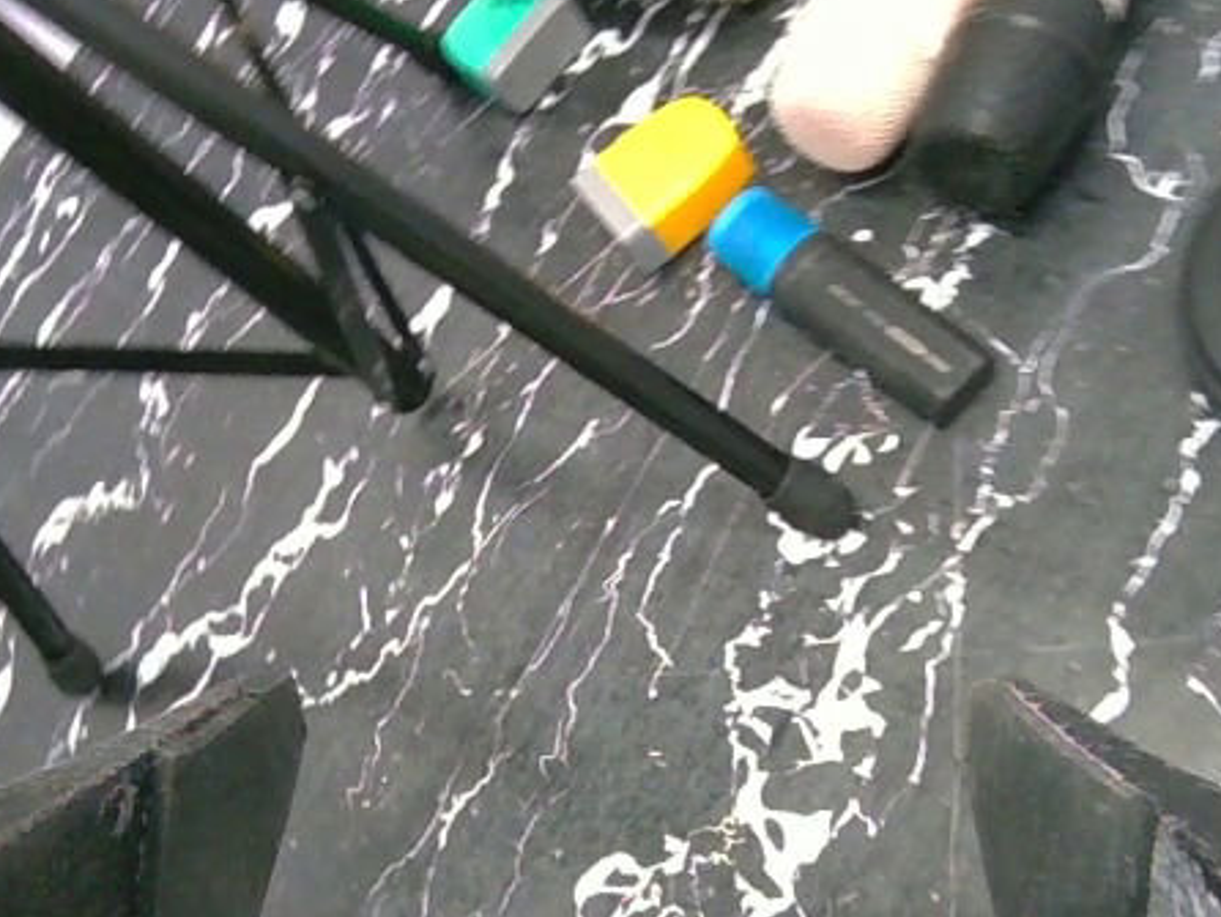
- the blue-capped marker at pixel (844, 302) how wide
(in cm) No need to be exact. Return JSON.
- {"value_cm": 3}
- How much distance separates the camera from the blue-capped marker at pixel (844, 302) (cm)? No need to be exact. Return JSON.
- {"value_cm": 34}
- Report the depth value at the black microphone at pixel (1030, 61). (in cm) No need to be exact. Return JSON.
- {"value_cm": 32}
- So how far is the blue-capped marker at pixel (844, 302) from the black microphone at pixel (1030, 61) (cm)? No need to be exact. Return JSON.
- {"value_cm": 8}
